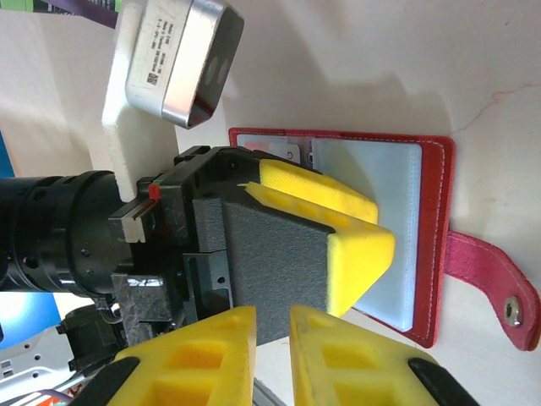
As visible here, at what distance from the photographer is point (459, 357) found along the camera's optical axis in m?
0.155

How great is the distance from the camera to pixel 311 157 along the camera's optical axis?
189mm

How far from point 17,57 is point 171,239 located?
693 millimetres

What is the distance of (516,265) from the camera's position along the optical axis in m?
0.127

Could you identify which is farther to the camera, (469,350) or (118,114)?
(469,350)

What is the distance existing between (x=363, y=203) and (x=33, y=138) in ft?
2.277

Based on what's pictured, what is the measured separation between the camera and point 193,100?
0.112 m

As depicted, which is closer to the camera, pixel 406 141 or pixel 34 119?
pixel 406 141

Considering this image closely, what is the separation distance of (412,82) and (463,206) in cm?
5.6

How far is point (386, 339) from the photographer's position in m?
0.070

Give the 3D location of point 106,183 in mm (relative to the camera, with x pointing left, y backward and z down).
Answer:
(72, -146, -8)

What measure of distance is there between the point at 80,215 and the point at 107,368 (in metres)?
0.094

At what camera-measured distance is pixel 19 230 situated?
0.137 meters

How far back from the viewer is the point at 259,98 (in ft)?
0.722

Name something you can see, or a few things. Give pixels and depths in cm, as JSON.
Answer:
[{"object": "holder", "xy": [435, 212], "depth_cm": 14.0}]

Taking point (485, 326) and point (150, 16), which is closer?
point (150, 16)

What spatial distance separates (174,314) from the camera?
0.113 m

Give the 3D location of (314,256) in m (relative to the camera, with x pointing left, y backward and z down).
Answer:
(-0.015, -0.113, 0.018)
